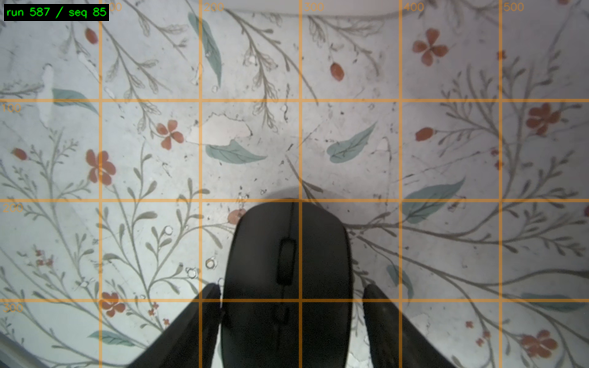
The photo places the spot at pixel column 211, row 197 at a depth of eleven centimetres.
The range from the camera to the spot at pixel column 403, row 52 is ten centimetres.
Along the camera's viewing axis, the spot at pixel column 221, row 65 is ten centimetres out.
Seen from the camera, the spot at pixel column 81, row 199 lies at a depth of twelve centimetres.
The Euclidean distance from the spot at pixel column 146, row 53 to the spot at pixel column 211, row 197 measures eight centimetres.
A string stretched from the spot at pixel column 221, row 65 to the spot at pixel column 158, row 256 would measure ten centimetres.
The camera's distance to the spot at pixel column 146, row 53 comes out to eleven centimetres.
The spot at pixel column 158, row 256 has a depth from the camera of twelve centimetres.
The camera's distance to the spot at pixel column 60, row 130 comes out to twelve centimetres.
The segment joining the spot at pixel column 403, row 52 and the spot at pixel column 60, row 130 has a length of nineteen centimetres.
